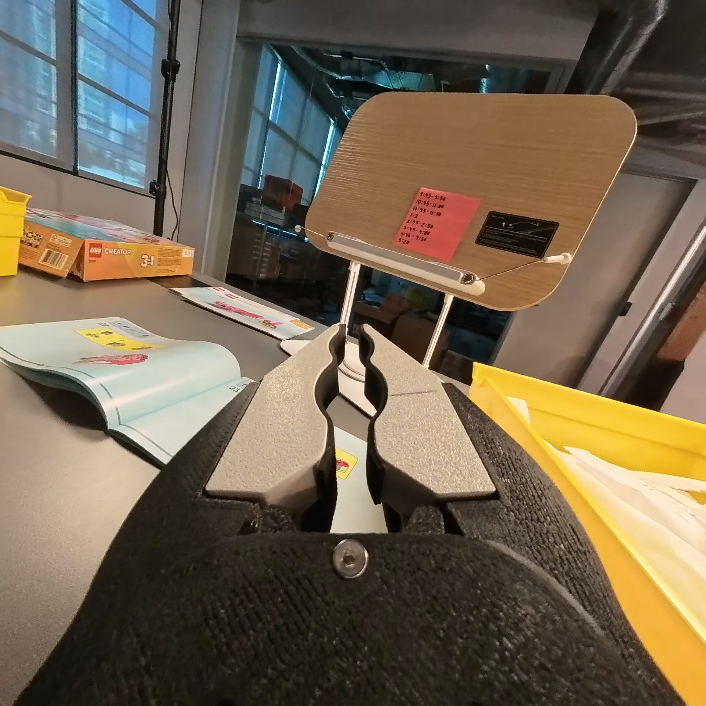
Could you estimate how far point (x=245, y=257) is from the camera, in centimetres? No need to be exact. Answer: ~377 centimetres.
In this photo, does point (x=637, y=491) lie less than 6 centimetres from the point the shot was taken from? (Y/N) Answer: N.
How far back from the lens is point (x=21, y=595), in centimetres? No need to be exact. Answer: ~11 centimetres.
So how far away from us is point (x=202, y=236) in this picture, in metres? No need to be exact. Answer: ~3.25 metres.
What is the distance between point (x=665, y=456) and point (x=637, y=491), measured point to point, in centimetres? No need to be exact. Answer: ~15 centimetres.
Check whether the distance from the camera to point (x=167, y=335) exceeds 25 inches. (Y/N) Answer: N.
